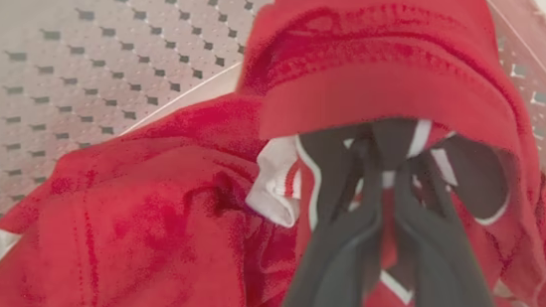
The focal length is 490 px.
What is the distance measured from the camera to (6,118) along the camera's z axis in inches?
8.49

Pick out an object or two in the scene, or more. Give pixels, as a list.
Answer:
- clothes (382,31)

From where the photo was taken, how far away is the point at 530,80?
0.601ft

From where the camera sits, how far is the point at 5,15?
165mm

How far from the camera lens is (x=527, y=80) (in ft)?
0.60
